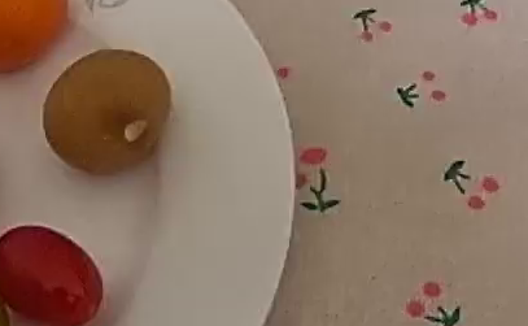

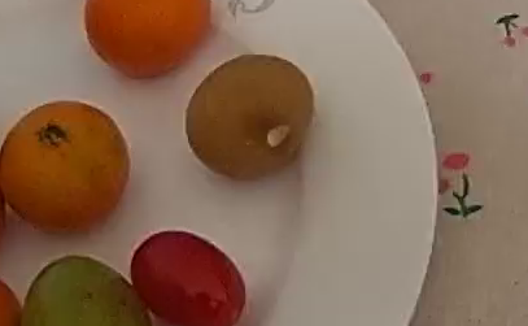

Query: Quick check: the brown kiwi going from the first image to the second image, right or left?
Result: right
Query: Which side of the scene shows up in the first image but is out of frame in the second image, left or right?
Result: right
